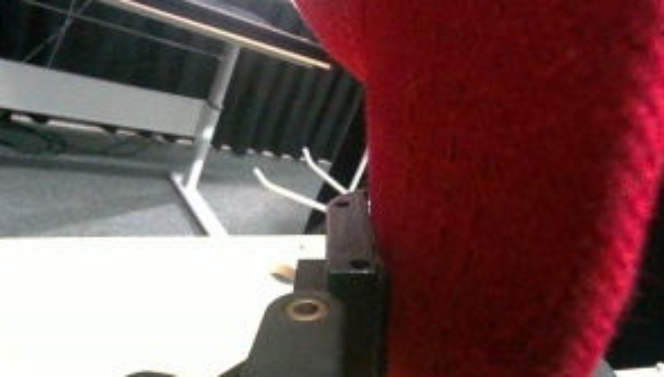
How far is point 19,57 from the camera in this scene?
167.9cm

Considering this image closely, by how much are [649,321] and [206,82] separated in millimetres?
1757

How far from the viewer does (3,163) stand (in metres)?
1.64

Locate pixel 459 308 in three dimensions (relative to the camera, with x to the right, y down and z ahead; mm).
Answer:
(17, 16, 62)

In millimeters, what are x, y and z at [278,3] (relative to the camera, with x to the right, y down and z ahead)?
(-200, -697, 1894)

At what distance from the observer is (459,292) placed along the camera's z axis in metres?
0.06

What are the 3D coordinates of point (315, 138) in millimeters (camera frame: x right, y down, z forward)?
(-93, -272, 2747)

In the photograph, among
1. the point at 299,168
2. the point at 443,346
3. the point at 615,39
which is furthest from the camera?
the point at 299,168

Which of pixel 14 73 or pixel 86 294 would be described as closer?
pixel 86 294

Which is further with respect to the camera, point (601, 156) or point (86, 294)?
point (86, 294)

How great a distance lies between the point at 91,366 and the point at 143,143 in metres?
1.99

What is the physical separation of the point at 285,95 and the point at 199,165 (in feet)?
2.42

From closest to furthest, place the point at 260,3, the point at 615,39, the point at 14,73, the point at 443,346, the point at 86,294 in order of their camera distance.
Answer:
the point at 615,39 < the point at 443,346 < the point at 86,294 < the point at 14,73 < the point at 260,3

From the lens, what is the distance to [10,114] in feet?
6.25

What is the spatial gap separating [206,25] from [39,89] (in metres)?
0.69

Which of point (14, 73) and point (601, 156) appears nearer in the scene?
point (601, 156)

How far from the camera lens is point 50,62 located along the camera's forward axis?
5.677 ft

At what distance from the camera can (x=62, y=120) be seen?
6.732 feet

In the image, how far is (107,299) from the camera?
454mm

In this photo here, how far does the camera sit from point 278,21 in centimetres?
192.4

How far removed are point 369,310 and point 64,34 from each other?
1947 millimetres

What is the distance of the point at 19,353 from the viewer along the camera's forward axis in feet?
1.20

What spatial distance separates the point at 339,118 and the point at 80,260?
2329mm
